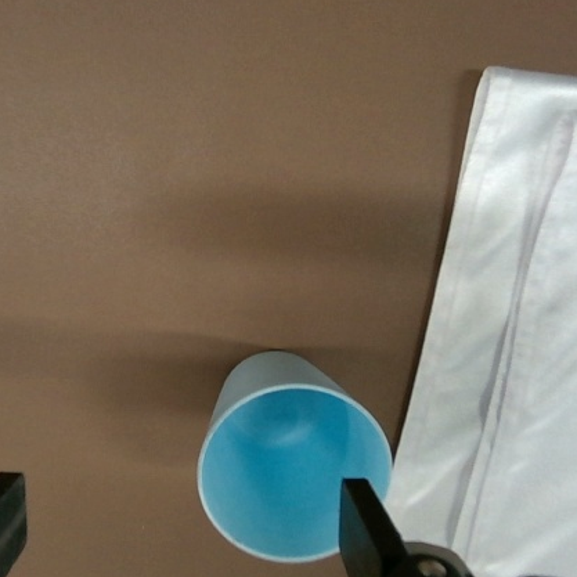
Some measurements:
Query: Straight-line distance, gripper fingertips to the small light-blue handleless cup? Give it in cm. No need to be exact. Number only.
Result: 14
